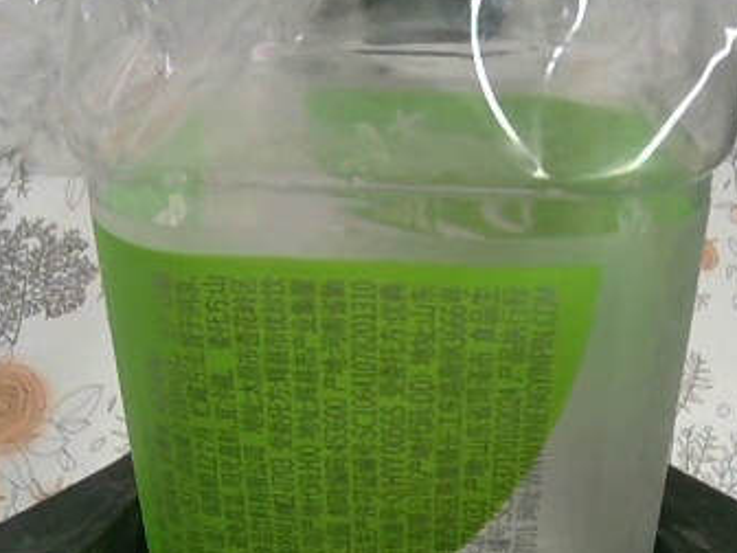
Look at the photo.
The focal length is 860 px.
Estimate how far from the lens the spot at x=492, y=152 is. Round it.
I'd estimate 0.06 m.

how far is it the spot at x=36, y=529 to the spot at x=556, y=363
Round it.
approx 0.06 m

Where along the depth axis is the spot at x=36, y=529, counting from the camera? Round it.
0.09 m or so.

